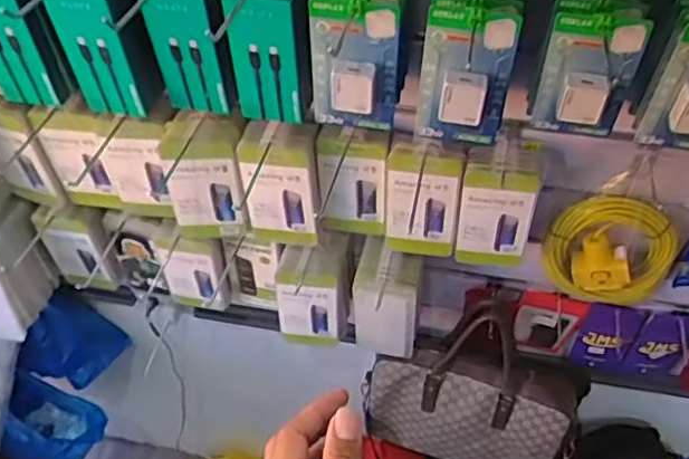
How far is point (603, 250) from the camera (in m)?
0.889
